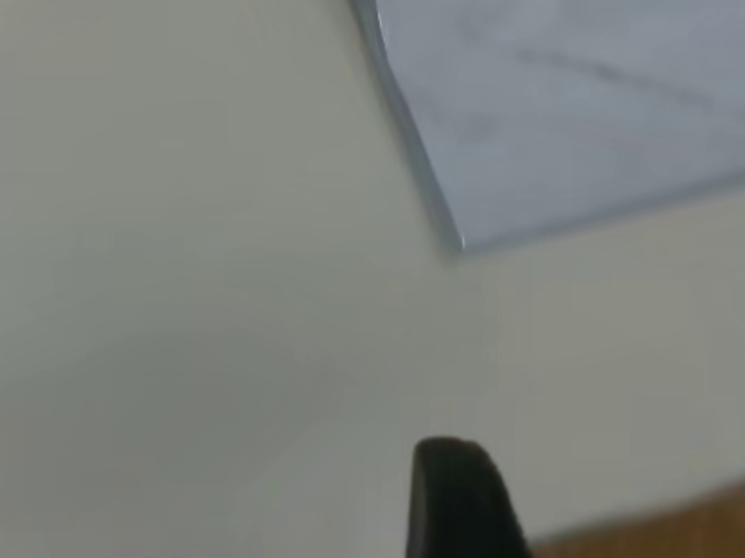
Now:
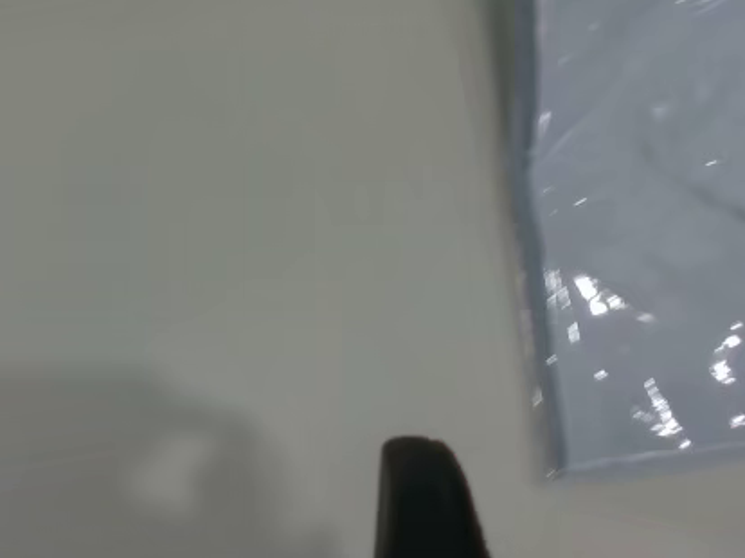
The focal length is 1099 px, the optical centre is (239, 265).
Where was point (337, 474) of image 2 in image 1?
[282, 279]
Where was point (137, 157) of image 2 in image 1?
[96, 106]
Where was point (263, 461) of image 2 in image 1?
[223, 281]
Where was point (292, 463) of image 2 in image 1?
[246, 278]
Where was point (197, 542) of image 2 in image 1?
[181, 343]
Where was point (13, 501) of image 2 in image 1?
[37, 337]
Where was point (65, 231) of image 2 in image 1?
[51, 159]
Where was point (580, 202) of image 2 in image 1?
[426, 69]
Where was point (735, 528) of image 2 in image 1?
[610, 263]
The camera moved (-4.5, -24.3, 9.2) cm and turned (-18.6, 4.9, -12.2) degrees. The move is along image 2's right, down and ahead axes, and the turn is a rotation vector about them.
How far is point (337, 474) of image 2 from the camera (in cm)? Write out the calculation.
In image 1: (282, 279)
Lens distortion: small
With the camera's turn undone = (282, 279) rotated by (18.6, -4.9, 12.2) degrees = (223, -88)
Parallax in y = -88 - 474 = -562 px
Pixels from centre = -88 - 265 = -353 px
Depth = (focal length × move down - pixels from centre × move ahead) / parallax = (1099 × (-24.3) - (-353) × 9.2) / (-562) = (-26705.7 - (-3247.6)) / (-562) = -23458.1 / (-562) = 41.7 cm
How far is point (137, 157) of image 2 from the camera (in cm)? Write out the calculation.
In image 1: (96, 106)
Lens distortion: small
With the camera's turn undone = (96, 106) rotated by (18.6, -4.9, 12.2) degrees = (60, -337)
Parallax in y = -337 - 157 = -494 px
Pixels from centre = -337 - 265 = -602 px
Depth = (focal length × move down - pixels from centre × move ahead) / parallax = (1099 × (-24.3) - (-602) × 9.2) / (-494) = (-26705.7 - (-5538.4)) / (-494) = -21167.3 / (-494) = 42.8 cm
